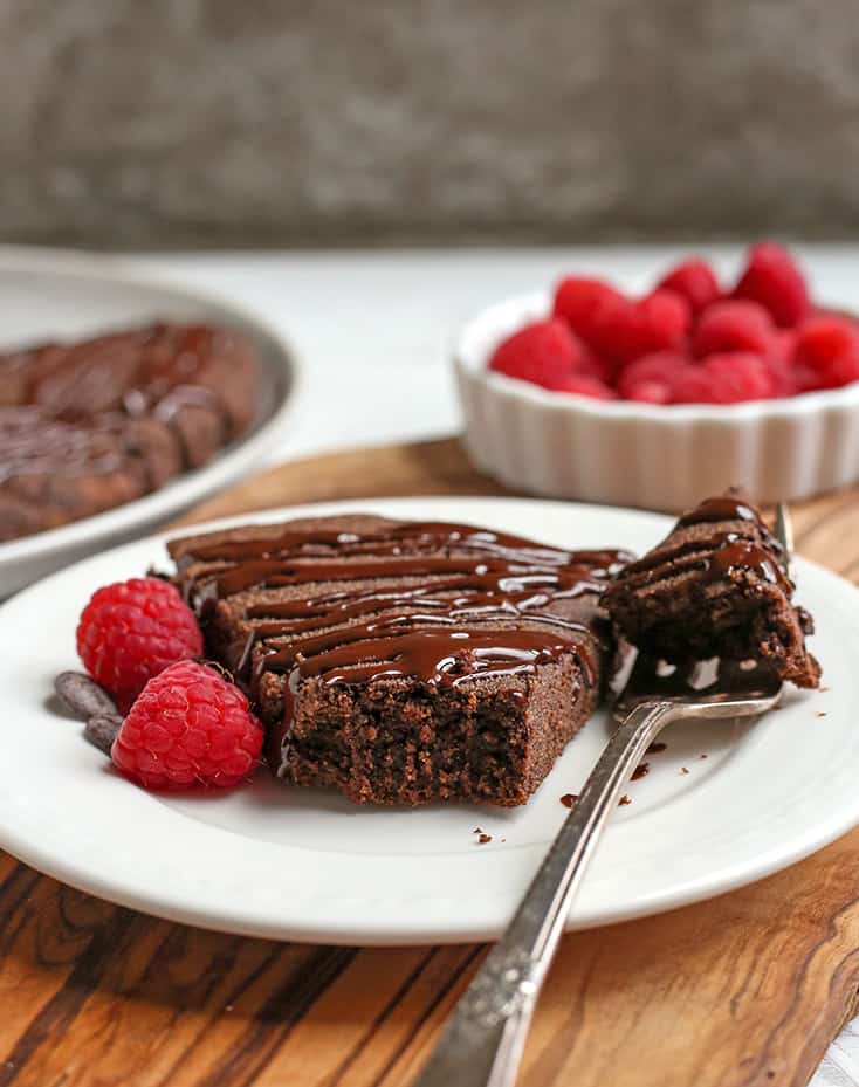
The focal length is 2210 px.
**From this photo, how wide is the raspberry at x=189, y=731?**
2.2 centimetres

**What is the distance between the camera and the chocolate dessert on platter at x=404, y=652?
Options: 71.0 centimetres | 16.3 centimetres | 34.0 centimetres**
34.0 centimetres

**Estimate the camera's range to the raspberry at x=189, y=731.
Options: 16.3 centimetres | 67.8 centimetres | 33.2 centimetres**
33.2 centimetres

